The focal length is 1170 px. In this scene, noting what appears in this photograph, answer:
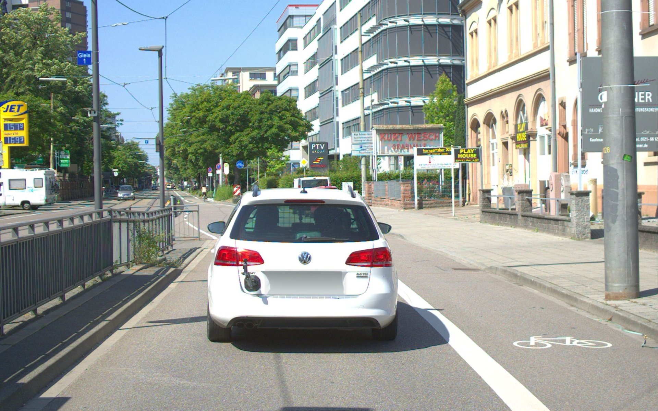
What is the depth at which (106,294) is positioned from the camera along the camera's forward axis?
13.7 m

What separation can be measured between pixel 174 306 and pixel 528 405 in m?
6.81

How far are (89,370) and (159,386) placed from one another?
3.12 feet

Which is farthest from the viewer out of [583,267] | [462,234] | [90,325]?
[462,234]

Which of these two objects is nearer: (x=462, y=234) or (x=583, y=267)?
(x=583, y=267)

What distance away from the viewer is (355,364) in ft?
31.2

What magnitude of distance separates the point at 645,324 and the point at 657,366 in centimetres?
229

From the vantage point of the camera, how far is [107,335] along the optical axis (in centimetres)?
1101

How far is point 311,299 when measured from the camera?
31.5 feet

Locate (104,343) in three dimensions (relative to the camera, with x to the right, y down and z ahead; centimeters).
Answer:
(-203, 128, 1072)

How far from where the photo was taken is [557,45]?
131ft

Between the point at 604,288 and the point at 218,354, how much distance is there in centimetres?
652

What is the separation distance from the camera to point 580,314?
43.2 feet

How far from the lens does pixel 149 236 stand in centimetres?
2000

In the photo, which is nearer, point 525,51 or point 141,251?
point 141,251

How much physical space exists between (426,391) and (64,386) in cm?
262

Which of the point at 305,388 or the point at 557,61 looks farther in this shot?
the point at 557,61

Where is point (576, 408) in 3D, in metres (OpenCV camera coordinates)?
(1.66, 1.37, 7.79)

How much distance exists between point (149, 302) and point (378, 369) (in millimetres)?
5361

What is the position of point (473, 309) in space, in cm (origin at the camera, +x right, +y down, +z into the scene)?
(171, 126, 1377)

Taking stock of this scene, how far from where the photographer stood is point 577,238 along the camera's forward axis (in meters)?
25.5

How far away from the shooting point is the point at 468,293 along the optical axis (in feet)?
51.3

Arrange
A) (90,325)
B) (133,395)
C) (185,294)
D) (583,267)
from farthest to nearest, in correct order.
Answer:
(583,267) > (185,294) > (90,325) > (133,395)
